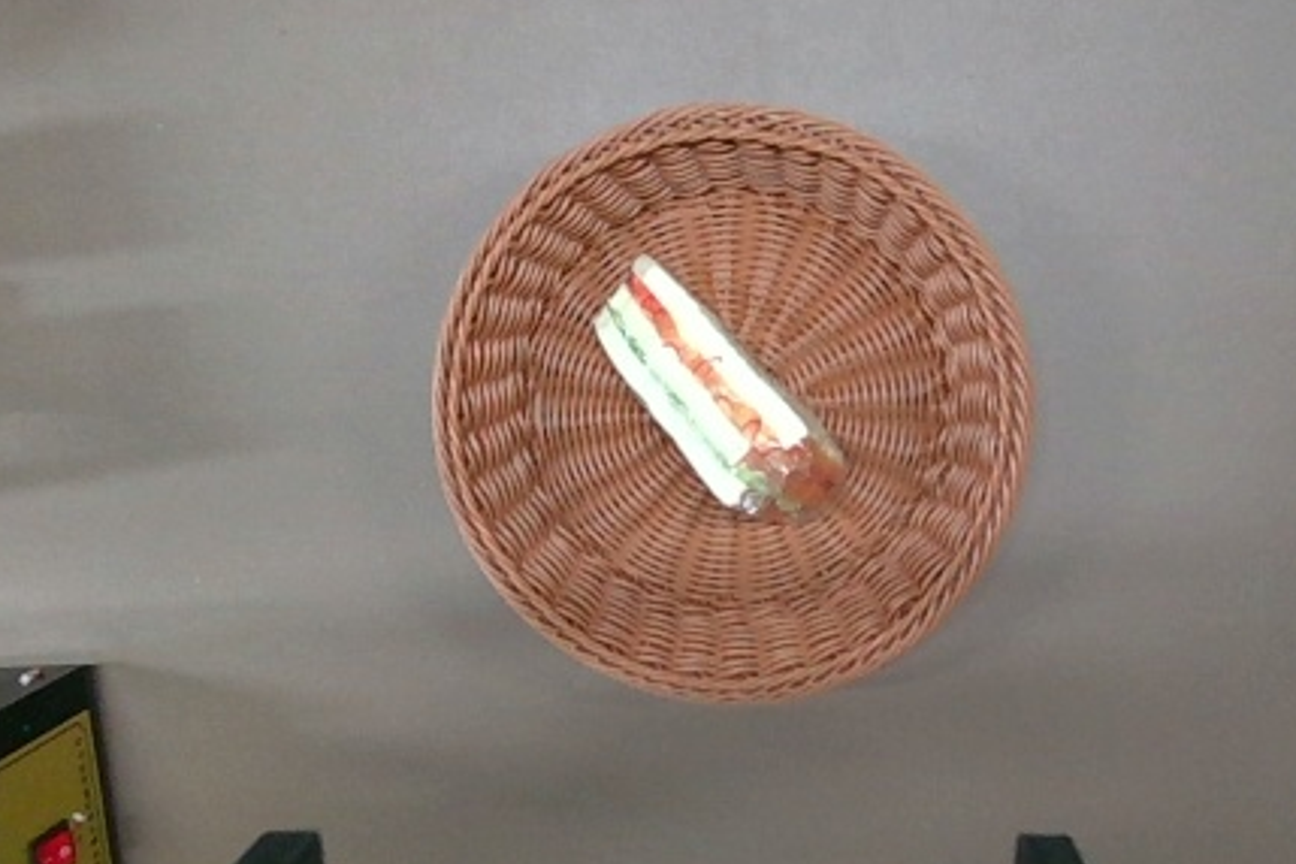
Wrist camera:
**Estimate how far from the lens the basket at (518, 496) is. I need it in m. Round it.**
0.61

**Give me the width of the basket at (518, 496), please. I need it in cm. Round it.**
29

